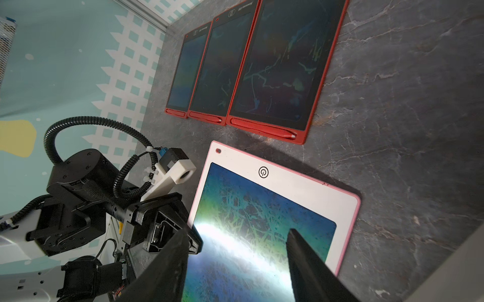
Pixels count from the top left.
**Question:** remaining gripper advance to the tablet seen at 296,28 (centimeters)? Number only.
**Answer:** 20.9

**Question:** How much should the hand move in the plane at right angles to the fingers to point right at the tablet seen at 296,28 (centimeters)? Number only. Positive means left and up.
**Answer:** (-7.7, 11.9)

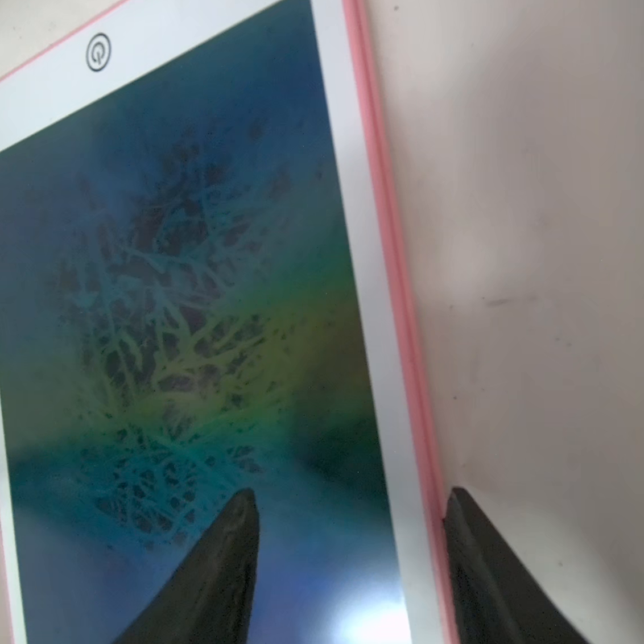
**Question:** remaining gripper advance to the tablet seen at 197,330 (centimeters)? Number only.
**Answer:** 4.3

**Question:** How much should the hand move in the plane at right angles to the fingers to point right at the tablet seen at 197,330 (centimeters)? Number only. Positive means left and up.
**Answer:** (5.1, 2.5)

